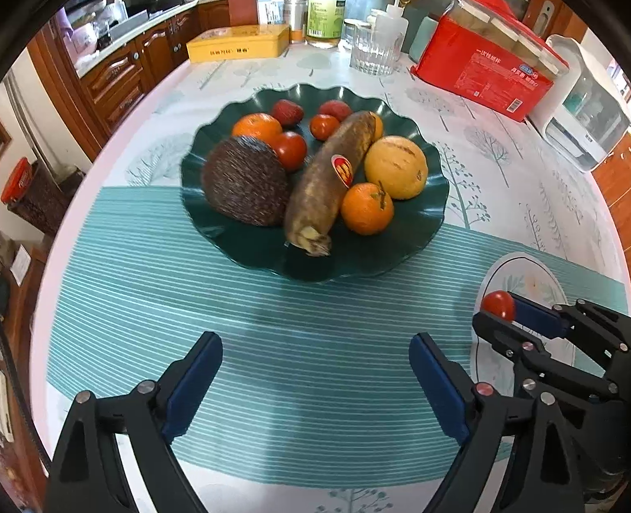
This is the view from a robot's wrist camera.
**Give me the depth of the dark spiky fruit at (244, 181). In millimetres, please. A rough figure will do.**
Looks like 151 mm.

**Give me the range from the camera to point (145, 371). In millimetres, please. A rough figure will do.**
144 mm, roughly.

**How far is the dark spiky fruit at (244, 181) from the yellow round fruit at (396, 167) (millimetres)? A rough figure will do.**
Around 110 mm, point to point.

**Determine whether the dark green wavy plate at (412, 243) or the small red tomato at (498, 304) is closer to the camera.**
Should be the small red tomato.

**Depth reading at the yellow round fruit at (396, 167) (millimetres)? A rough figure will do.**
Approximately 175 mm.

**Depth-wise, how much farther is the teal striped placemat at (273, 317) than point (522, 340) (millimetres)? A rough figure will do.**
The teal striped placemat at (273, 317) sits 71 mm further back.

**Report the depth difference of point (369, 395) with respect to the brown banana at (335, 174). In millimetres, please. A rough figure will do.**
That's about -23 mm.

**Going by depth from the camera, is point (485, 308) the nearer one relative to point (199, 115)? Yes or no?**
Yes.

